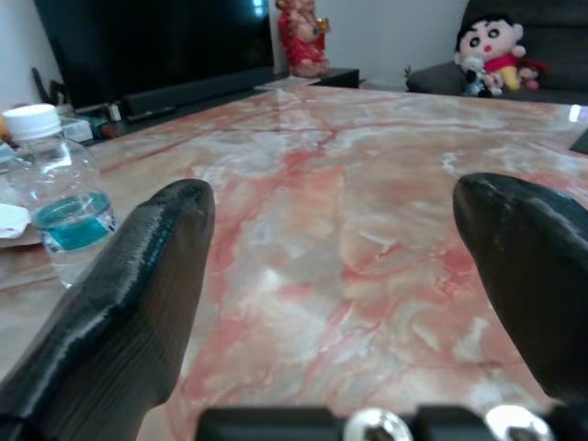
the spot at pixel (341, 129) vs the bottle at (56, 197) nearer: bottle at (56, 197)
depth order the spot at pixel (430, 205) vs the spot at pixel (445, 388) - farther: spot at pixel (430, 205)
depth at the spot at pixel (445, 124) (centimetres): 57
